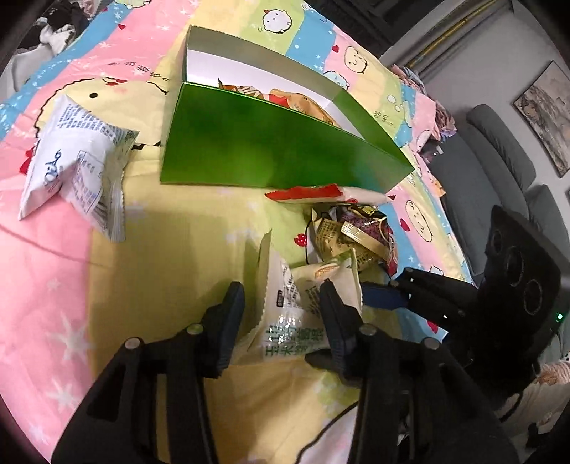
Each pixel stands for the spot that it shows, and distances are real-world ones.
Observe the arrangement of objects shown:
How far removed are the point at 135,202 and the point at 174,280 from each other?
0.055 m

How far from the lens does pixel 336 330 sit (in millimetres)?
80

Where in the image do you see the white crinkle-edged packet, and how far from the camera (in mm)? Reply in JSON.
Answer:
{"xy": [285, 314], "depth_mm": 100}

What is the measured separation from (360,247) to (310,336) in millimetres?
79

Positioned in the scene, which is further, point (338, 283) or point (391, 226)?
point (391, 226)

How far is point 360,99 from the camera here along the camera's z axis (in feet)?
1.793

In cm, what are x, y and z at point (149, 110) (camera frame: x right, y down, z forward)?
(-12.0, -10.8, 14.3)

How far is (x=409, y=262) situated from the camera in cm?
25.8

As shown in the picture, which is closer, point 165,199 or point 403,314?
point 165,199

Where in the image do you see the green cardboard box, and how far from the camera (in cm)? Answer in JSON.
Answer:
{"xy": [271, 150], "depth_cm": 13.5}

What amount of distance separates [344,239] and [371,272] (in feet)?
0.211

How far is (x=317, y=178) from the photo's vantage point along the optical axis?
18.7cm

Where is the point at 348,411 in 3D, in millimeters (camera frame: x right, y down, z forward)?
(40, 114, 101)

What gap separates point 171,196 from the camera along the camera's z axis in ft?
0.416

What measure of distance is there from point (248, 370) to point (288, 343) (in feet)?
0.090

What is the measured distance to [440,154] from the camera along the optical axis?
0.753 meters

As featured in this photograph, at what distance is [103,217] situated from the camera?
8.3cm

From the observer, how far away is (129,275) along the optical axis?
0.090 meters

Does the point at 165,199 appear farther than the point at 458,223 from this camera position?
No
